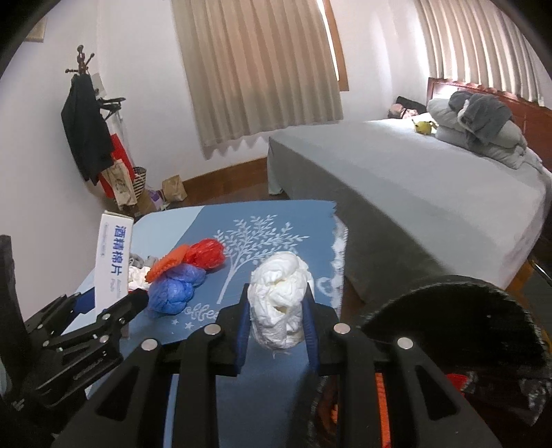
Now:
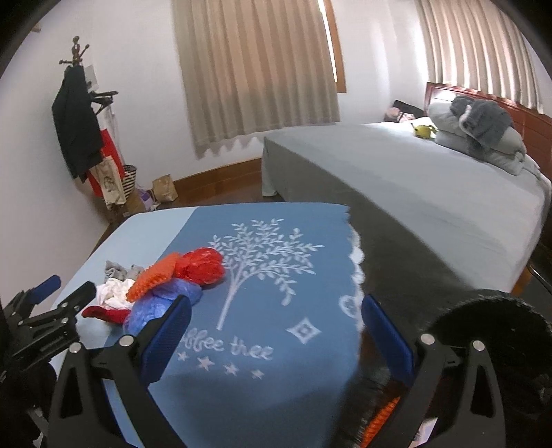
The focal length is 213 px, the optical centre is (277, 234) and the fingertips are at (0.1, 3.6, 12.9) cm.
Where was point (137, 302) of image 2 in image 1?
[154, 282]
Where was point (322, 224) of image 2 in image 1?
[310, 218]
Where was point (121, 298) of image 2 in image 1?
[139, 282]
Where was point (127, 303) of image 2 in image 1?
[145, 283]
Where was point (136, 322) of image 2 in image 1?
[153, 298]
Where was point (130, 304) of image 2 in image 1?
[148, 284]
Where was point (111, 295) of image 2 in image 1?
[131, 279]
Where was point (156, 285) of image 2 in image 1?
[169, 268]
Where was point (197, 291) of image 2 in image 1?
[202, 274]
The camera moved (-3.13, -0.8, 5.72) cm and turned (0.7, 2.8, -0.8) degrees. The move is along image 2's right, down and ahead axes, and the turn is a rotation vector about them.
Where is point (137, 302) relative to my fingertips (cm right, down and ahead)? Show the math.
Match in image 1: (154, 282)
Lens distortion: too large to triangulate
Estimated depth ≈ 19.9 cm
Right of the camera ≈ -16.3 cm
Down from the camera ≈ 7.8 cm
From the fingertips = (right, down, depth) − fingertips = (-16.3, 7.8, 19.9) − (0.1, 3.6, 12.9) = (-16.4, 4.2, 7.0) cm
Would closing now pinch that exact spot? no
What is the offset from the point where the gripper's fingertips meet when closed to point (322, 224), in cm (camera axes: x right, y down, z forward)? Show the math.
Match in image 1: (310, 218)
Lens distortion: small
With the camera's turn undone = (310, 218) rotated by (-0.7, -2.8, 0.8) degrees = (300, 221)
Parallax in x = 300 − 322 = -22 px
Pixels from centre = 300 − 277 = 23 px
Depth = (focal length × move right − pixels from centre × move ahead) / parallax = (213 × (-3.13) − 23 × 5.72) / (-22) = (-666.69 − 131.56) / (-22) = -798.25 / (-22) = 36.3 cm
Right of the camera ≈ 7.8 cm
Down from the camera ≈ -1.8 cm
From the fingertips = (right, down, depth) − fingertips = (7.8, -1.8, 36.3) − (0.1, 3.6, 12.9) = (7.7, -5.4, 23.4) cm
Would closing now pinch that exact spot? no
